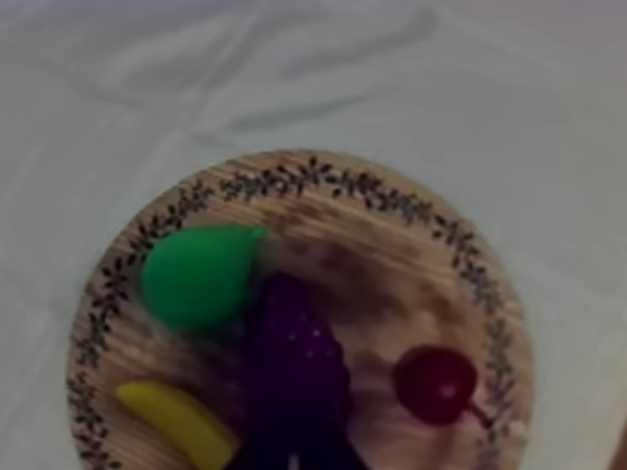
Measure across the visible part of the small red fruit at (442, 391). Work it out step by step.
Real size ≈ 4.5 cm
Opposite edges: (441, 425), (445, 349)
Size in the image = sqrt((445 - 441)^2 + (425 - 349)^2) = 76 px
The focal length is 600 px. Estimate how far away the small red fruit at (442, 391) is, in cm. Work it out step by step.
Depth = focal length * real size / size in the image = 600 * 4.5 / 76 = 35.5 cm
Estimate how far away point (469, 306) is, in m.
0.379
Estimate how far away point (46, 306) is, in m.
0.388
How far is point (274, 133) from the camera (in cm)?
41.4
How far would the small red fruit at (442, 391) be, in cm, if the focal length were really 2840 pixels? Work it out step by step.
Depth = focal length * real size / size in the image = 2840 * 4.5 / 76 = 168.2 cm
